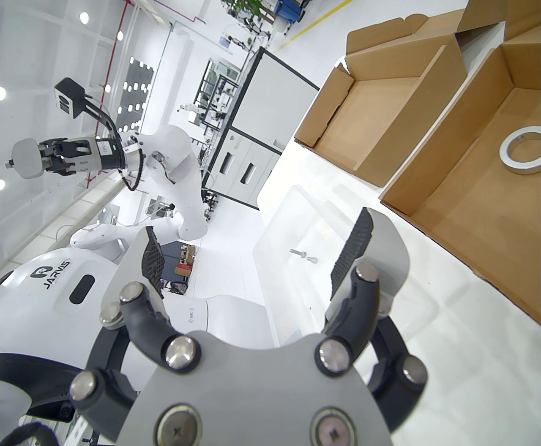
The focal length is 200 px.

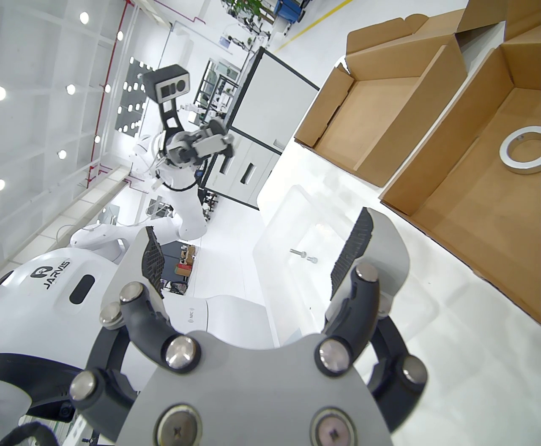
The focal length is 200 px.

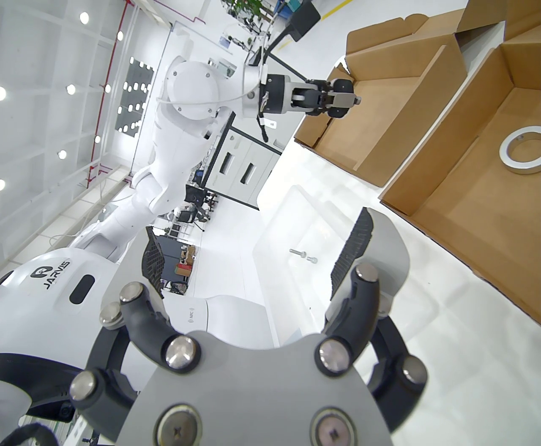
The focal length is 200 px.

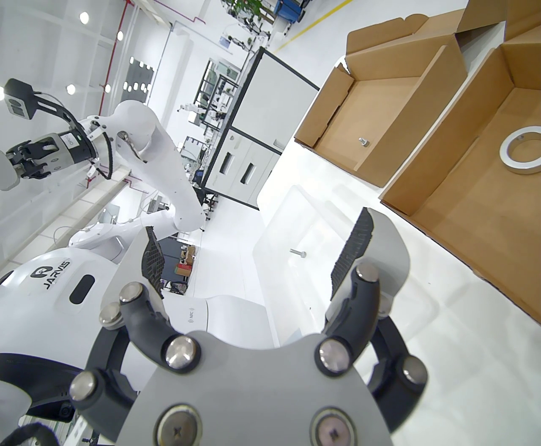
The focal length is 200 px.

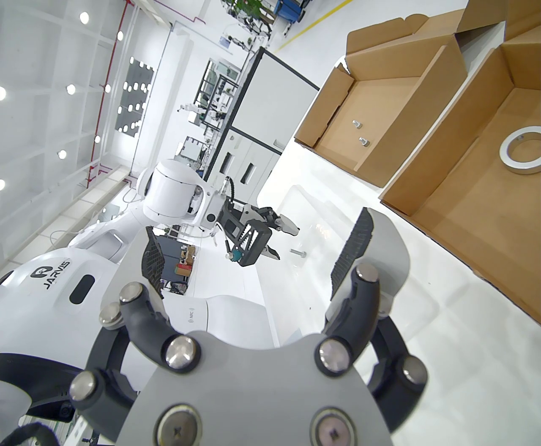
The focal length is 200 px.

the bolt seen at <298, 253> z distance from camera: 0.47 metres
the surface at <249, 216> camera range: 0.38 metres
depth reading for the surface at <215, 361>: 0.06 metres
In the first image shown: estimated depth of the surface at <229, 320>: 0.47 metres
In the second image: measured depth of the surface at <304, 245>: 0.48 metres
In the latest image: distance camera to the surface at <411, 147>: 0.31 metres
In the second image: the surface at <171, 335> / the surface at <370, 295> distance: 0.07 metres
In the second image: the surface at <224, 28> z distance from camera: 4.73 metres
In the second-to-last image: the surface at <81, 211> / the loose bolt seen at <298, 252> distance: 6.57 metres
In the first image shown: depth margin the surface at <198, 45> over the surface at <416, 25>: 4.40 metres
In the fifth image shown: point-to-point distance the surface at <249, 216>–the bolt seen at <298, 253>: 0.17 metres
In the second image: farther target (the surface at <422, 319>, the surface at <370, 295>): the surface at <422, 319>
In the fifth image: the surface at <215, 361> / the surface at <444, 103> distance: 0.43 metres
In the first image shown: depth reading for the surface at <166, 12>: 4.54 metres
